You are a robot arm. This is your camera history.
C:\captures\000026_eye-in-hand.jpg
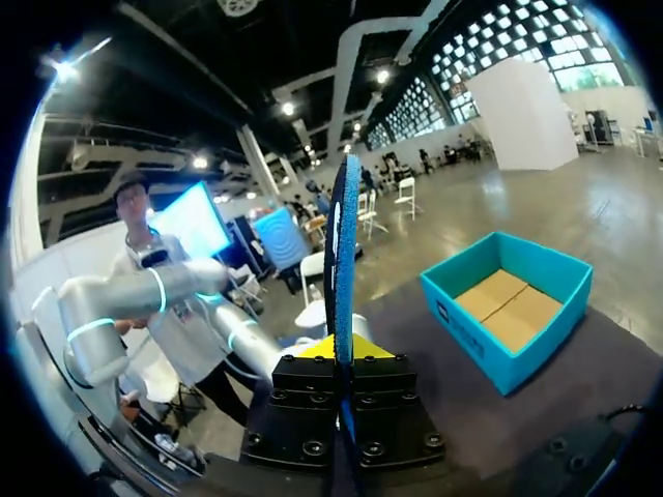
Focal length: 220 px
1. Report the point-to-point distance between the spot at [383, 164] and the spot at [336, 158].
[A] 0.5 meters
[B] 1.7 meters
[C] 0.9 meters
B
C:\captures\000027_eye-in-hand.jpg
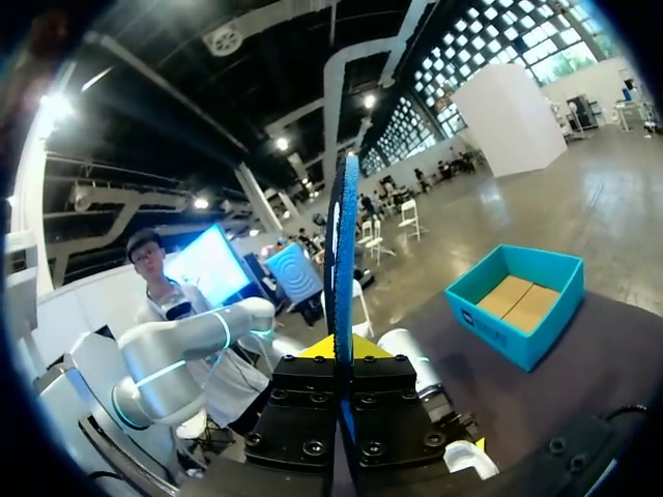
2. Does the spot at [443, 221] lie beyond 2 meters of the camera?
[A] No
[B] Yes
B
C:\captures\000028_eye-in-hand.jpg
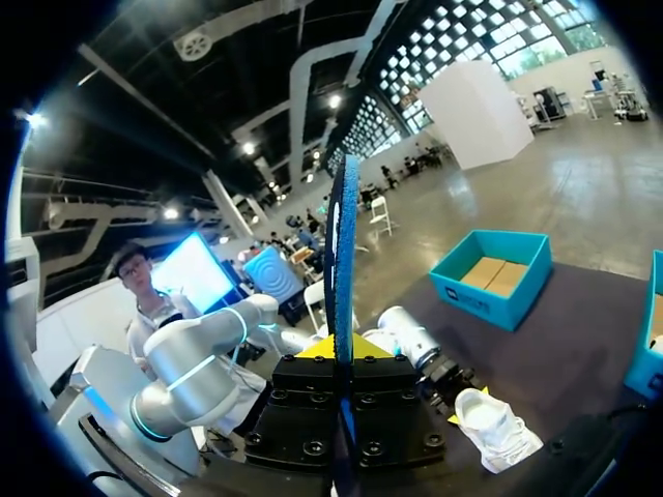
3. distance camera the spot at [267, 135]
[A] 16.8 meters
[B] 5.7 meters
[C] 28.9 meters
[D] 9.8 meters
B
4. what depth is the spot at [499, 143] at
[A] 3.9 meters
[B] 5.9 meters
A
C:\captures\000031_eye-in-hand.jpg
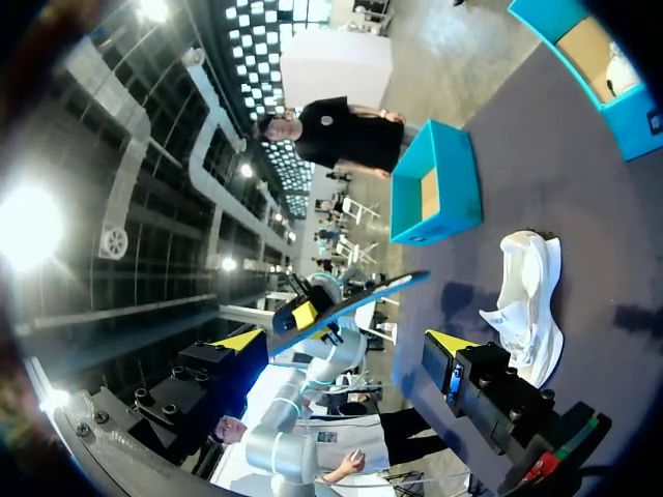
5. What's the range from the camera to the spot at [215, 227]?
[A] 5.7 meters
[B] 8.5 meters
A
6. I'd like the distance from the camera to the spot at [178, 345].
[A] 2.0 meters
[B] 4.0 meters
B
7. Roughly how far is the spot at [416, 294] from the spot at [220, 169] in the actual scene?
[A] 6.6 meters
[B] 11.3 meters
A
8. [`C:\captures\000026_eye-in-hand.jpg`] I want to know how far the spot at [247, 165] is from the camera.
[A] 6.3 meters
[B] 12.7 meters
A
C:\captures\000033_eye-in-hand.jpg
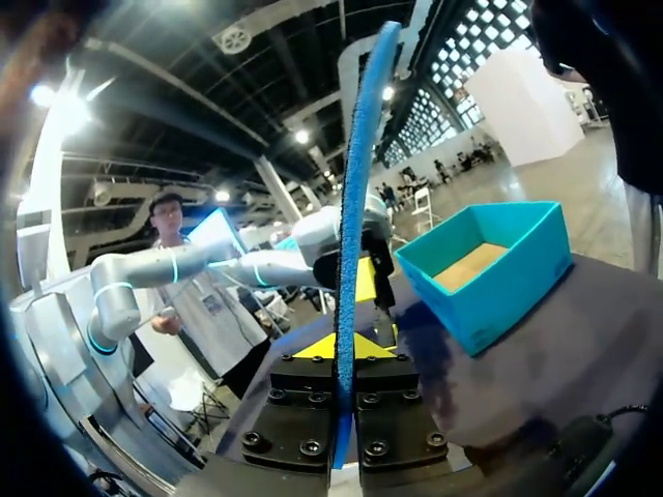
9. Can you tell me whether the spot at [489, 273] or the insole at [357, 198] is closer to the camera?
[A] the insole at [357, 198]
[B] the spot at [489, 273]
A
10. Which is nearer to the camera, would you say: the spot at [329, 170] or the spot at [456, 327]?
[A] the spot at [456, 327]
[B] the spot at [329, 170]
A
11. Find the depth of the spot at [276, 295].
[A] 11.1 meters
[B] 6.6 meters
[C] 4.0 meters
C
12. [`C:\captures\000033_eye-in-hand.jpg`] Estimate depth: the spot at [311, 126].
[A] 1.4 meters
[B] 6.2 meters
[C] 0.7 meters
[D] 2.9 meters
B
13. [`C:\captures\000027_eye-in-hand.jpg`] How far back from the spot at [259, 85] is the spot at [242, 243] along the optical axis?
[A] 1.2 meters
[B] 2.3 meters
B
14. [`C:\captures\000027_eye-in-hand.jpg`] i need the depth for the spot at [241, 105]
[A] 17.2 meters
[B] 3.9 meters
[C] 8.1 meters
B
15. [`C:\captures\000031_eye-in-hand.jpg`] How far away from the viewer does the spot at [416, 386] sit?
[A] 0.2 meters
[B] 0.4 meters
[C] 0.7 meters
C
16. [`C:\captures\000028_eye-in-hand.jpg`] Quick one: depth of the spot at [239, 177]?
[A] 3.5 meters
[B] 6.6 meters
B
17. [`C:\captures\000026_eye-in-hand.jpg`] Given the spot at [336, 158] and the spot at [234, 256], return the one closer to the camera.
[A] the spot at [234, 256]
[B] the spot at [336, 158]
A
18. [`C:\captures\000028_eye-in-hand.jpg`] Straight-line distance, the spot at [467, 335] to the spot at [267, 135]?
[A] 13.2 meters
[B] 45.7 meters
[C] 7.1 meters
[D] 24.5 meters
C
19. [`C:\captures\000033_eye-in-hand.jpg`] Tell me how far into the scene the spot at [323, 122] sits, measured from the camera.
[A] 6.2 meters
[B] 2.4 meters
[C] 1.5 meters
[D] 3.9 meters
A
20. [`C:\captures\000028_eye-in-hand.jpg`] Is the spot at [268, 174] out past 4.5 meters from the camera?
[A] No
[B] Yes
B
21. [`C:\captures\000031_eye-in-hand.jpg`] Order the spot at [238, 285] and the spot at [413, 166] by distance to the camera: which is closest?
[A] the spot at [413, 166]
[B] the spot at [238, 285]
A
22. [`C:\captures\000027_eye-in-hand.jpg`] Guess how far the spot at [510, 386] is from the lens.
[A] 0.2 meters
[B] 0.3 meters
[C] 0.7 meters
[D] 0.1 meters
B
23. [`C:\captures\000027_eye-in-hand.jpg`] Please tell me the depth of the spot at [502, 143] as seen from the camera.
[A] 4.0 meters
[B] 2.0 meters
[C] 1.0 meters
A
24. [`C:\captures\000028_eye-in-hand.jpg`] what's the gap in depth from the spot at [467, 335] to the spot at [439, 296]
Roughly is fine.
0.2 meters.
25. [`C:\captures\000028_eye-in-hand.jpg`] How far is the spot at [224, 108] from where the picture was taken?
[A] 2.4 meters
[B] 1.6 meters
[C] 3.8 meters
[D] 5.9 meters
C
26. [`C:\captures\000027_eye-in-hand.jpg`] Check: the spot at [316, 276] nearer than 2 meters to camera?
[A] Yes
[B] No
B
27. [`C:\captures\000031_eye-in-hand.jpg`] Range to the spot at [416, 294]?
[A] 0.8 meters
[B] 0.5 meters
A
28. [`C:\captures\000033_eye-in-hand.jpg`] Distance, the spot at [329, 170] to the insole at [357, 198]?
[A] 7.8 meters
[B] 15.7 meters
A
